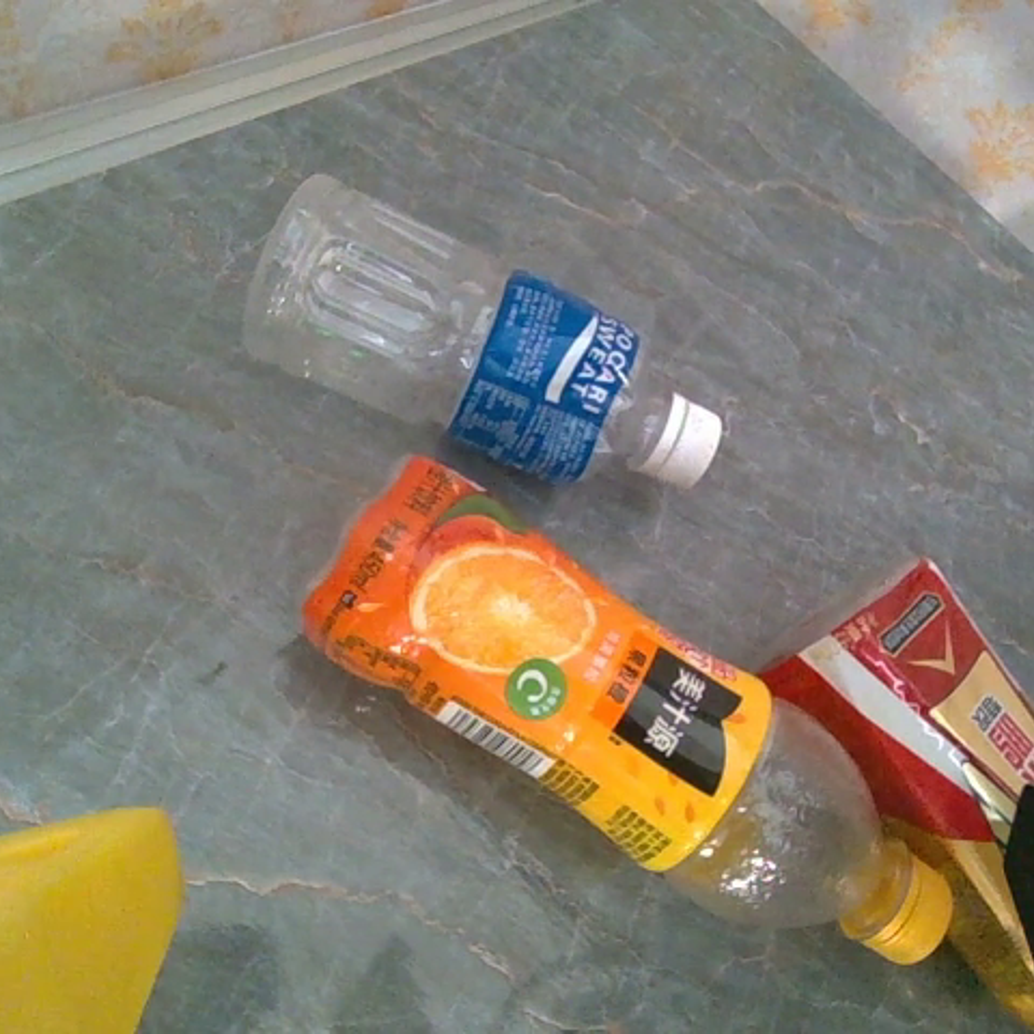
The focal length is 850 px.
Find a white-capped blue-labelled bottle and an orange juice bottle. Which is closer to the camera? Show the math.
White-capped blue-labelled bottle: at (367, 302), depth ≈ 25.8 cm
Orange juice bottle: at (449, 604), depth ≈ 21.7 cm
Compare the depths: 21.7 < 25.8
Closer to the camera: orange juice bottle
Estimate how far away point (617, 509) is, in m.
0.324
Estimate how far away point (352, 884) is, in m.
0.233
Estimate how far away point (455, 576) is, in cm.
21.8
